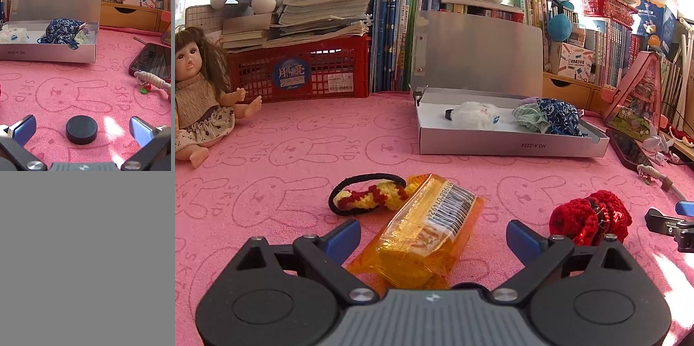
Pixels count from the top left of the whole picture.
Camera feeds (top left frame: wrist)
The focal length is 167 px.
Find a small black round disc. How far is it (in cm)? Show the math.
Position in the image: (82, 129)
Endpoints: (65, 130), (97, 130)
Span in pixels = 97 - 65 = 32 px
Real span ≈ 3.2 cm
Depth = focal length · real span / span in pixels = 167 · 3.2 / 32 = 16.7 cm
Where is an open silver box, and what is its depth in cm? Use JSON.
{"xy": [30, 51], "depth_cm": 28.9}
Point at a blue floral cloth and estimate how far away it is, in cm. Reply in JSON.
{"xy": [64, 31], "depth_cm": 29.7}
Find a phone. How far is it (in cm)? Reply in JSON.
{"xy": [153, 60], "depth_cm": 30.8}
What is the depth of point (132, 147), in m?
0.155
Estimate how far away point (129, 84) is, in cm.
25.7
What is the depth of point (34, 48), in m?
0.285
